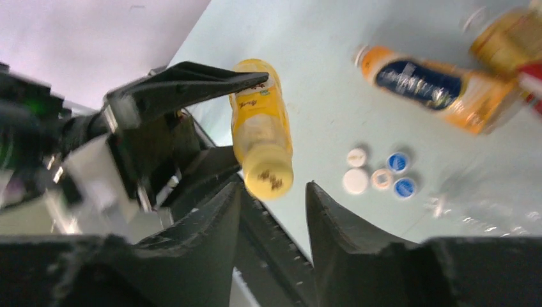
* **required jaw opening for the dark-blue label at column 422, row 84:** 1.6 inches.
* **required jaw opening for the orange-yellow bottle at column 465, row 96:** 2.3 inches.
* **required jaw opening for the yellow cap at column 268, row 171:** 1.1 inches.
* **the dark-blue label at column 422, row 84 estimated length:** 4.0 inches.
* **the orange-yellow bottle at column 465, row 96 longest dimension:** 7.2 inches.
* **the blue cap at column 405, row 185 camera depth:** 14.9 inches.
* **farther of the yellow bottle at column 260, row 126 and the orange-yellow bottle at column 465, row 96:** The orange-yellow bottle.
